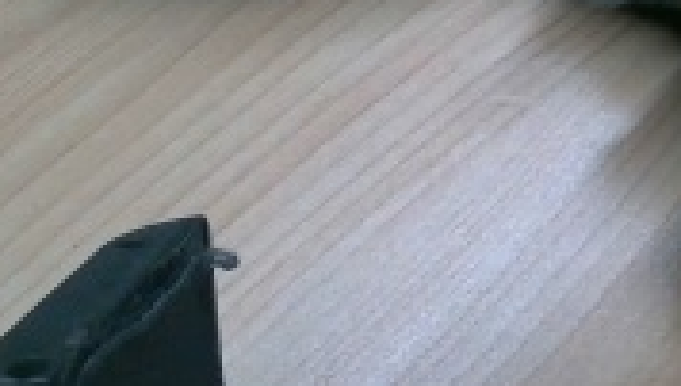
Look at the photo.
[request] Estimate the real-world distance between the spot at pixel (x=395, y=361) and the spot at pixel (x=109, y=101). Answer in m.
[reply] approximately 0.094 metres
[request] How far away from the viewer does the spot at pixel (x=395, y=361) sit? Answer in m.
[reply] approximately 0.144 metres
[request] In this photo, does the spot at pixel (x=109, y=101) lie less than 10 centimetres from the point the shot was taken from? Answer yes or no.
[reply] no
